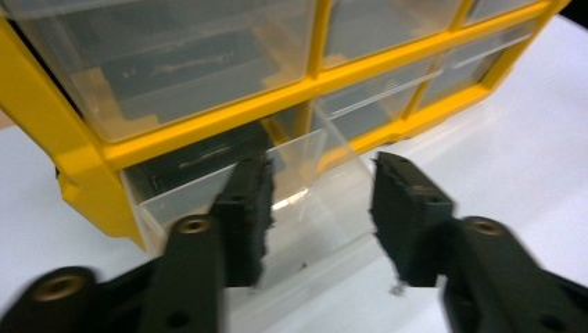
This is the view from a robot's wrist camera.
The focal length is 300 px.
Report the depth value at the drawer seen at (305, 194). Answer in inches.
Answer: 10.4 inches
Estimate the camera's range to pixel (279, 118). Answer in inches.
Answer: 10.0 inches
distance camera pixel (83, 254)
Answer in inches.
Answer: 8.9 inches
Please verify whether the lens is less than 2.6 inches from pixel (258, 240). Reply YES or NO.
Answer: NO
Say whether pixel (413, 261) is located less than 5 inches from the camera that shot this. Reply YES or NO.
Answer: YES
So how far away from us is pixel (452, 233) in this picture? Answer in inches.
Answer: 2.9 inches
